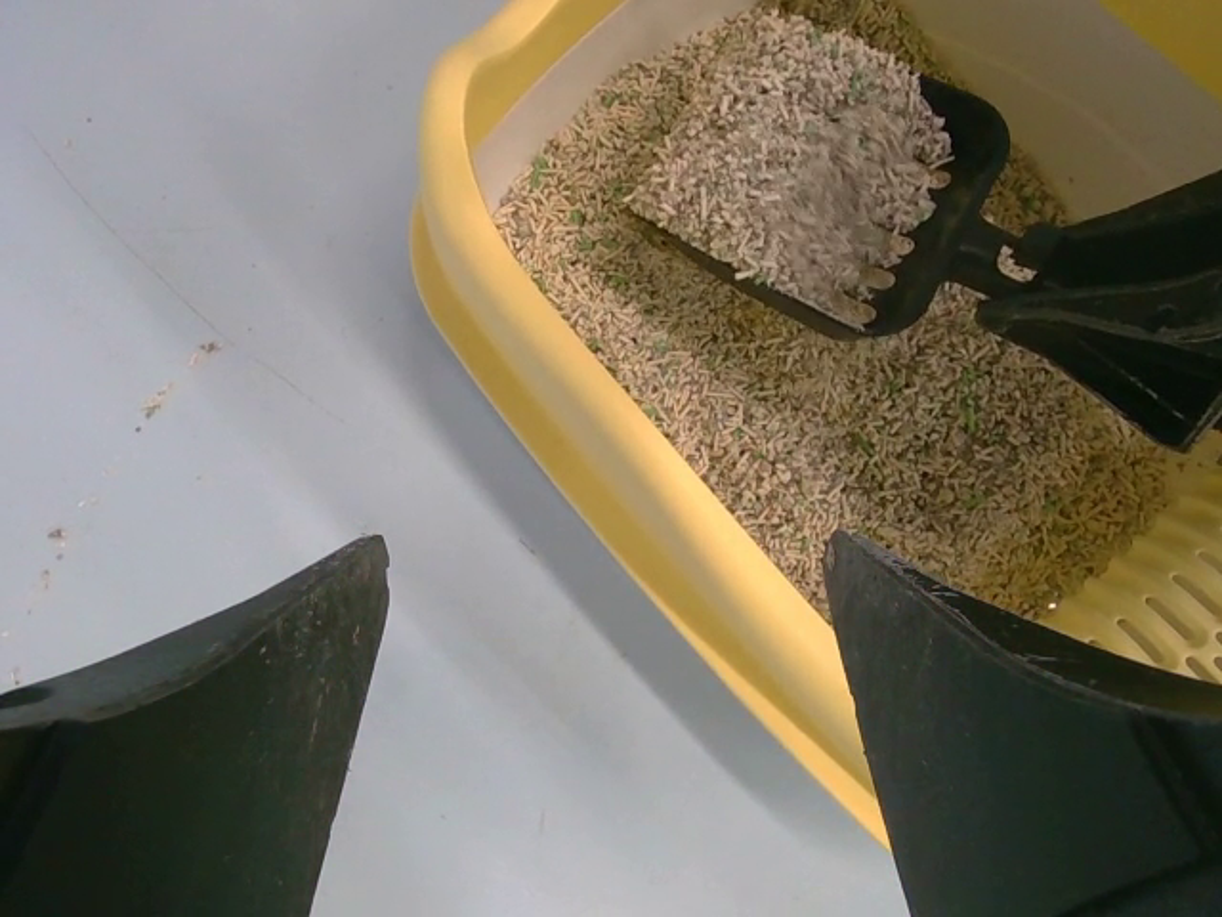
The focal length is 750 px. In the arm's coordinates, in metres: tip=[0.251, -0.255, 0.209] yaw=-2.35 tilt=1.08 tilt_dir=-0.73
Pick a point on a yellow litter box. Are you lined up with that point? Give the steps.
Yellow litter box: pixel (1093, 96)
Going straight down, the gripper lands at: (642, 577)
Gap right in the picture ≈ 0.189 m
Gap up in the picture ≈ 0.195 m
Picture right, in the arm's axes = (cos(yaw), sin(yaw)) = (cos(-2.35), sin(-2.35)) = (-0.703, -0.711)
Picture up, in the arm's axes = (-sin(yaw), cos(yaw)) = (0.711, -0.703)
Move = gap right × picture right + gap up × picture up = 0.189 × (-0.703, -0.711) + 0.195 × (0.711, -0.703) = (0.006, -0.271) m
New position = tip + move = (0.251, -0.255) + (0.006, -0.271) = (0.257, -0.526) m
Length of the move = √(0.006² + (-0.271)²) = 0.271 m
Lined up (within 0.02 m)? 0.271 ≥ 0.02, so no
